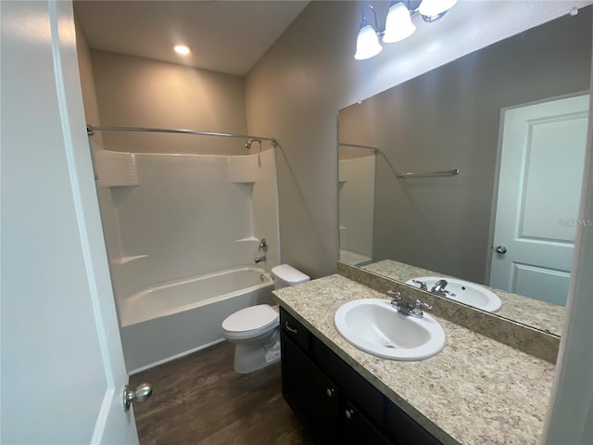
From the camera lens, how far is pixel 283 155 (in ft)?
7.65

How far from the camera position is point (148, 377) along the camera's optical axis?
6.31ft

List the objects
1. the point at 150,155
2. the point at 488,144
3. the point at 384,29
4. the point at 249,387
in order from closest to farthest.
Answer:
the point at 488,144, the point at 384,29, the point at 249,387, the point at 150,155

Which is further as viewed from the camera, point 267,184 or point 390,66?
point 267,184

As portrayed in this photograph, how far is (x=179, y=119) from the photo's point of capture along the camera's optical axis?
2738 mm

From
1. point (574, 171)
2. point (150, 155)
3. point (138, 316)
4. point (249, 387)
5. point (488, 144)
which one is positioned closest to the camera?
point (574, 171)

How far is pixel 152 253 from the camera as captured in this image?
268cm

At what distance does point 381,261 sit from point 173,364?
6.35 feet

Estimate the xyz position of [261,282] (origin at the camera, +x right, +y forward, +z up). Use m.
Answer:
(-0.42, 2.91, -0.72)

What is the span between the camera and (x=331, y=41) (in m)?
1.62

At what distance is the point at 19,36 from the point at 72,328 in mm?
469

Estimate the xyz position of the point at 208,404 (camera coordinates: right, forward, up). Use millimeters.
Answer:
(-601, 1653, -1251)

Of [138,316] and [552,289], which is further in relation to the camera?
[138,316]

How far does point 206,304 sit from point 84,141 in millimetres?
1899

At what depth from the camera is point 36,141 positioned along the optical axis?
0.38m

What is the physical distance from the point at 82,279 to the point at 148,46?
2.70 meters

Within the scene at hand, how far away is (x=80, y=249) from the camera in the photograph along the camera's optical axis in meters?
0.50

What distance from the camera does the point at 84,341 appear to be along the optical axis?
47 cm

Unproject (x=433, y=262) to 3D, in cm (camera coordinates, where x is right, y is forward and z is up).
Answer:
(69, 121, -20)

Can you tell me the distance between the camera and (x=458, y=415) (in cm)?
64

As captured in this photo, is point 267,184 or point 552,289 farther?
point 267,184

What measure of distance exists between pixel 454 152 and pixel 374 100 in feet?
1.87

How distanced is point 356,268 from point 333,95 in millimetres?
1203
